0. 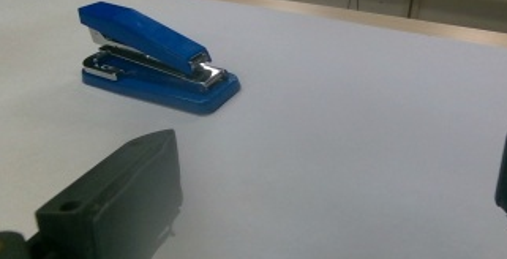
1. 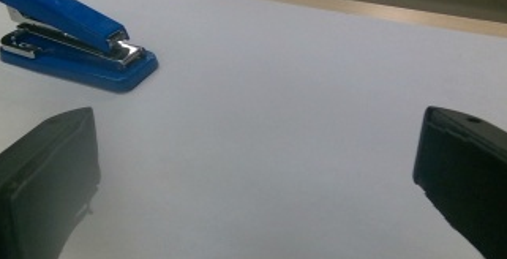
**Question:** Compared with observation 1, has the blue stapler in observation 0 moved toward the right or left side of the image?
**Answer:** Right.

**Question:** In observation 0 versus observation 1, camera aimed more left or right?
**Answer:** Left.

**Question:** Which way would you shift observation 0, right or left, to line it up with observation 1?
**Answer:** Left.

